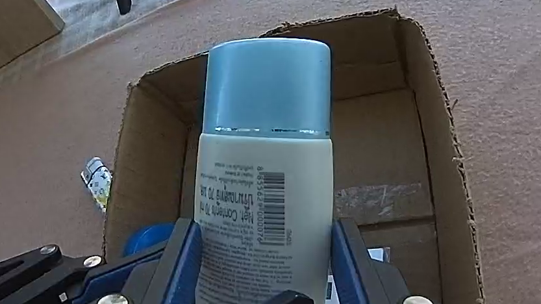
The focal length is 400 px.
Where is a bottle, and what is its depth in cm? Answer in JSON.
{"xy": [263, 207], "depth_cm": 11.5}
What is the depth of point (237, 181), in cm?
11.8
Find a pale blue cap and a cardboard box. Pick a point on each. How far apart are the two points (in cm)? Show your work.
Pale blue cap: pixel (267, 87), depth ≈ 11.9 cm
Cardboard box: pixel (400, 180), depth ≈ 20.7 cm
Difference across the image ≈ 8.3 cm
Depth difference = 20.7 - 11.9 = 8.8 cm
Total distance = √(difference across the image² + depth difference²) = √(8.3² + 8.8²) = 12.1 cm
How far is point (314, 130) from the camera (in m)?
0.120
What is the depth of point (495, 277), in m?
0.170
